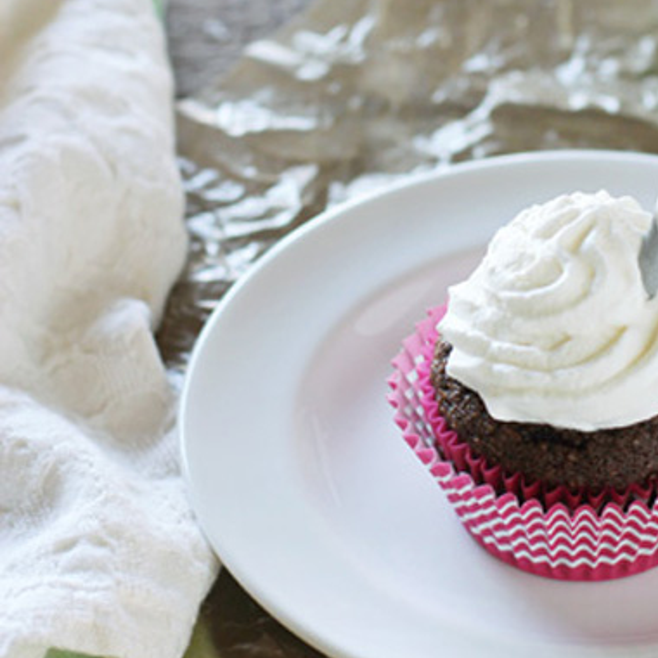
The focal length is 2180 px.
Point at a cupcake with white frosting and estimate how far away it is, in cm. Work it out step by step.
Pixel: (582, 393)
Endpoints: (572, 196), (593, 577)
Size in pixels = sqrt((593 - 572)^2 + (577 - 196)^2) = 382 px
Real size ≈ 7.5 cm
Distance = focal length * real size / size in pixels = 2180 * 7.5 / 382 = 42.8 cm
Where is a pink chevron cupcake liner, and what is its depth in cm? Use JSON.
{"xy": [565, 511], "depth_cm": 43.0}
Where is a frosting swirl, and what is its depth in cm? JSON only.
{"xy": [582, 317], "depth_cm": 41.6}
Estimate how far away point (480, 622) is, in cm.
43.6
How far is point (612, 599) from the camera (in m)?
0.443
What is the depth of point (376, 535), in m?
0.455
